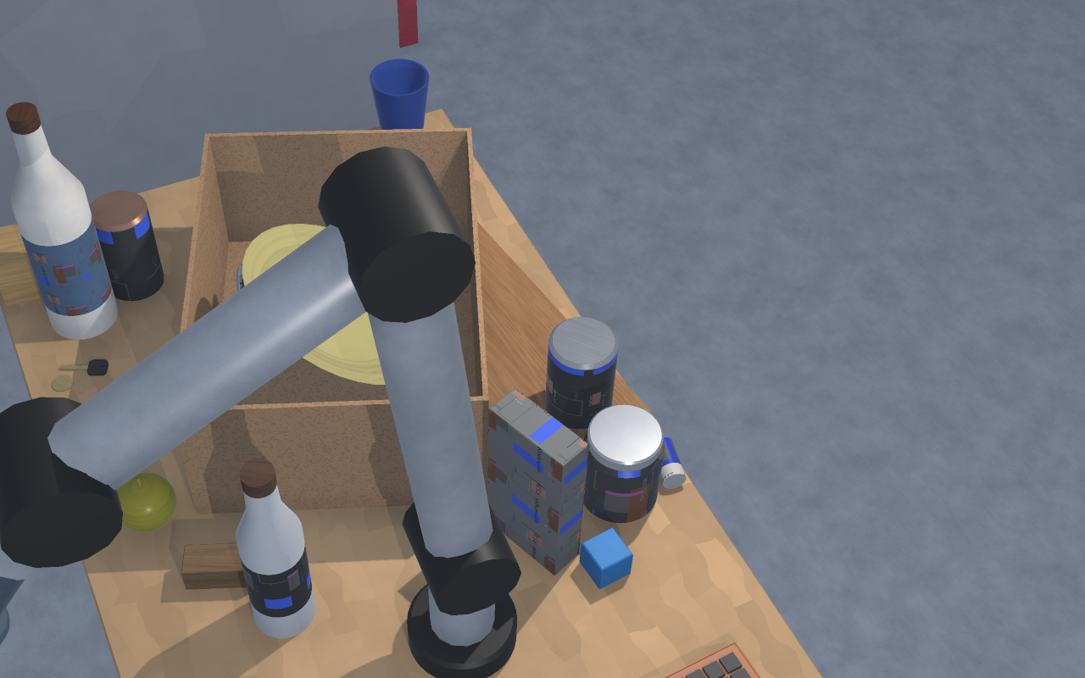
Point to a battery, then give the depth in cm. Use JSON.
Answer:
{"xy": [671, 467], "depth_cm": 148.8}

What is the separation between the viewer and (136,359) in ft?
5.228

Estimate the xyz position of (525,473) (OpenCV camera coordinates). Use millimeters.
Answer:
(-16, 128, 1345)

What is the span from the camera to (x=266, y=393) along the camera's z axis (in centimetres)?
156.3

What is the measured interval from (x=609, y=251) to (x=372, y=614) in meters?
1.511

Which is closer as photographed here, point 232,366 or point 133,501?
point 232,366

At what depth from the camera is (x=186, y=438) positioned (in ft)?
3.158

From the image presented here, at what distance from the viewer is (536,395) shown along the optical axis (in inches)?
62.16

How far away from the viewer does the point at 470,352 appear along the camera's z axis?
161.3cm

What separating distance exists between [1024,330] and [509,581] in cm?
174.8

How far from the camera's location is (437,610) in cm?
129.8

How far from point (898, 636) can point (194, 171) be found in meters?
1.301

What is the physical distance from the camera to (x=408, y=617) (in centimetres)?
135.2

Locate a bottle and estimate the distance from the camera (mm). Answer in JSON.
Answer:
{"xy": [273, 556], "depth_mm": 1264}

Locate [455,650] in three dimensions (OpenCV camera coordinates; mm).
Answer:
(-82, 292, 1327)

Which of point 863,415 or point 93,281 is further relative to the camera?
point 863,415

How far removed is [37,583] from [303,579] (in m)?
1.121

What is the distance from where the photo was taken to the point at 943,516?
94.80 inches

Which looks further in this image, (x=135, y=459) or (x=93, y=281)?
(x=93, y=281)
